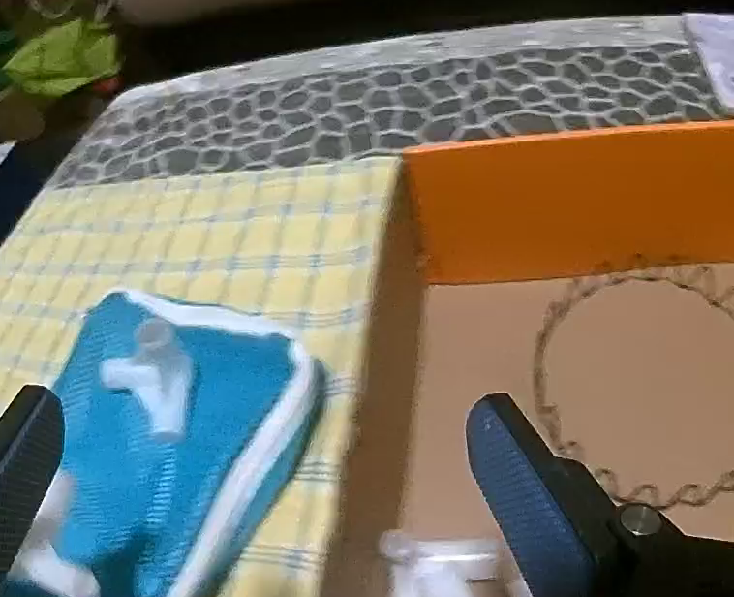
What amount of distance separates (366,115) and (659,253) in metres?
0.266

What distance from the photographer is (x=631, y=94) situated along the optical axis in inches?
16.63

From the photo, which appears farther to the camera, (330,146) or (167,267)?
(330,146)

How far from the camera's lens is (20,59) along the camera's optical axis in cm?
111.1

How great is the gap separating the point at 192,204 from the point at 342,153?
0.399 ft

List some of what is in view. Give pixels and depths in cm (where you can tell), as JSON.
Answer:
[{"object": "wire spring headband", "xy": [666, 361]}, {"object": "orange cardboard box", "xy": [606, 197], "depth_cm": 28.2}, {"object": "yellow checked tabletop", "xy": [202, 216], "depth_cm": 42.6}]

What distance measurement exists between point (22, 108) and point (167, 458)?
1.416 metres

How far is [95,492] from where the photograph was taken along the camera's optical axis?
10.88 inches

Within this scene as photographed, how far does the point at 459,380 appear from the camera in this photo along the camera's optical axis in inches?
11.79

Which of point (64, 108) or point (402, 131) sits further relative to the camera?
point (64, 108)

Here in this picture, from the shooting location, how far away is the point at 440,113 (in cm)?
45.4

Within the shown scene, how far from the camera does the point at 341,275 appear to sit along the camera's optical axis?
1.183 ft

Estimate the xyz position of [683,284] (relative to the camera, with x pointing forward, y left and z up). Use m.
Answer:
(0.302, -0.178, 0.003)

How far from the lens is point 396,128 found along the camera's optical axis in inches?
17.79

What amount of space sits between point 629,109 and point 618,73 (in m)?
0.053

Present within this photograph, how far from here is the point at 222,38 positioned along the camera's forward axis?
101.4 centimetres

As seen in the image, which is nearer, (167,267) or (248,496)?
(248,496)

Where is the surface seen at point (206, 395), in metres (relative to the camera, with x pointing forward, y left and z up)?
(0.304, 0.083, -0.052)
